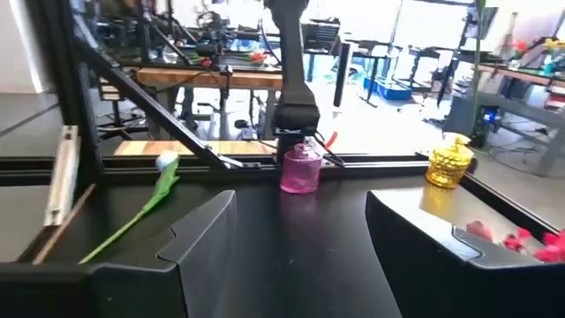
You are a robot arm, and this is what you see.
Q1. dist the yellow vase near column 452, row 161 to the black frame rail near column 221, row 161?
A1. roughly 43.7 cm

Q2. Checking: how far is the yellow vase near column 452, row 161 from my camera right now?
A2. Approximately 54.7 cm.

Q3. Could you check which is nearer to the camera, the black frame rail near column 221, row 161 or the spot at column 136, row 39?
A3. It looks like the black frame rail near column 221, row 161 is nearer.

Q4. What's the camera's distance to the spot at column 235, row 152?
A4. I'd estimate 62.3 cm.

Q5. From the camera, how far is the spot at column 206, row 153?
A5. 51.1 cm.

